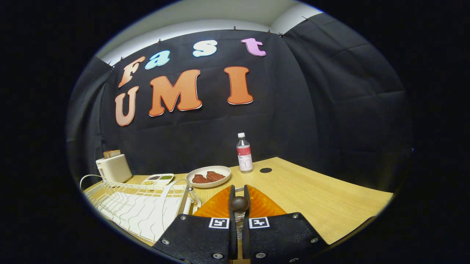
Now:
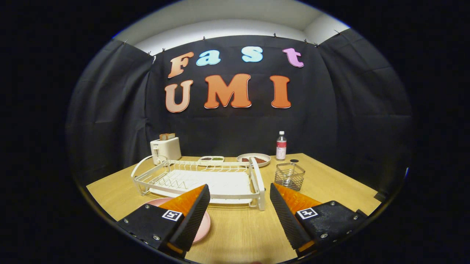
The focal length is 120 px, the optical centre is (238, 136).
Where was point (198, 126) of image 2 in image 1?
[146, 139]
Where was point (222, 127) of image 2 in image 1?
[170, 137]
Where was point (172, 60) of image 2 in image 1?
[125, 67]
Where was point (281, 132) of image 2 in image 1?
[240, 135]
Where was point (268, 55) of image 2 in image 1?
[223, 47]
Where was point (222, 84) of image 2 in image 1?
[167, 85]
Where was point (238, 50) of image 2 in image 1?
[190, 46]
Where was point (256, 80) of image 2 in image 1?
[207, 74]
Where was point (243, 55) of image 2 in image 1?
[195, 50]
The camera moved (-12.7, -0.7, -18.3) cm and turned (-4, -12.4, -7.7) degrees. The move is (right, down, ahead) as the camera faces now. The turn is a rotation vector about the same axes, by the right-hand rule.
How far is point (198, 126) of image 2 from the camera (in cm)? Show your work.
In image 1: (146, 139)
Lens distortion: too large to triangulate
Depth by eye ≈ 87.7 cm
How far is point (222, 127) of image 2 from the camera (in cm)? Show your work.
In image 1: (170, 137)
Lens distortion: too large to triangulate
Depth by eye ≈ 86.6 cm
